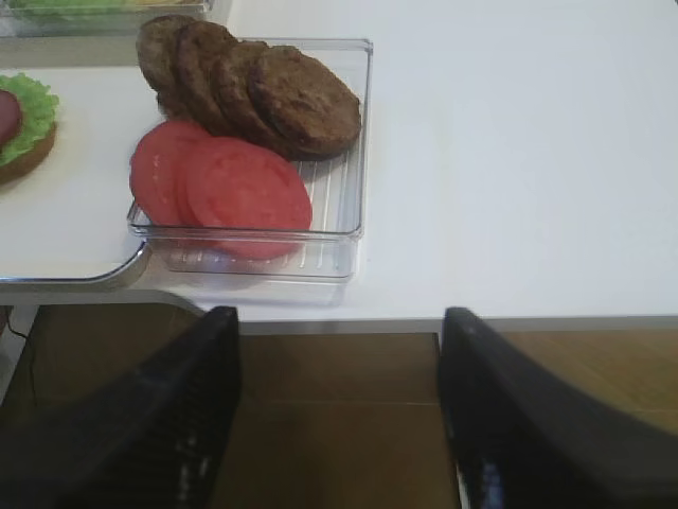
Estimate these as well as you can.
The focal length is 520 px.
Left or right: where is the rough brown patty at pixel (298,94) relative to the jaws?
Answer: Pretty sure it's left.
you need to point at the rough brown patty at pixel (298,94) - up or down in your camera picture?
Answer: Head up to aim at the rough brown patty at pixel (298,94).
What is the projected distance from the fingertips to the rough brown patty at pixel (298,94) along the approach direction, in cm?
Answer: 27.8 cm or so.
